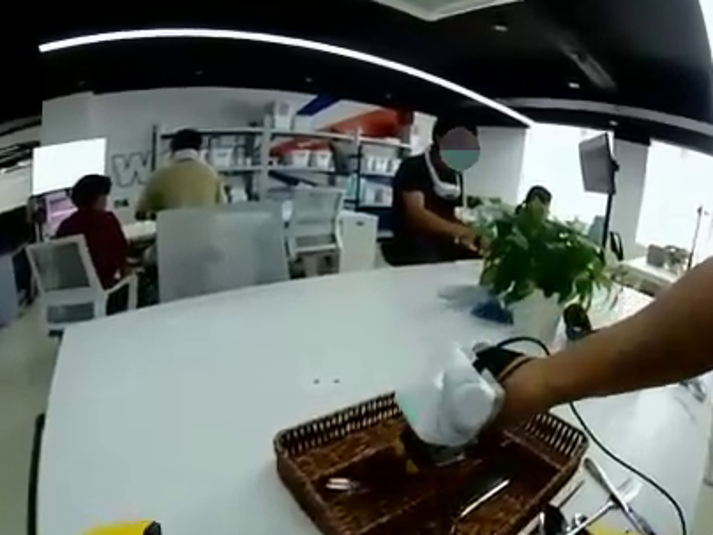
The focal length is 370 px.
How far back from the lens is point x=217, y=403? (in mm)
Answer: 511
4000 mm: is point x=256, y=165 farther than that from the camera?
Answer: Yes.
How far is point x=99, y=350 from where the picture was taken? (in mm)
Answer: 647
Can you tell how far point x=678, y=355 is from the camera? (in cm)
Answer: 21.2
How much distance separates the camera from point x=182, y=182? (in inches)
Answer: 78.8
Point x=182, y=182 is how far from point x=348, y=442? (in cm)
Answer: 200.6
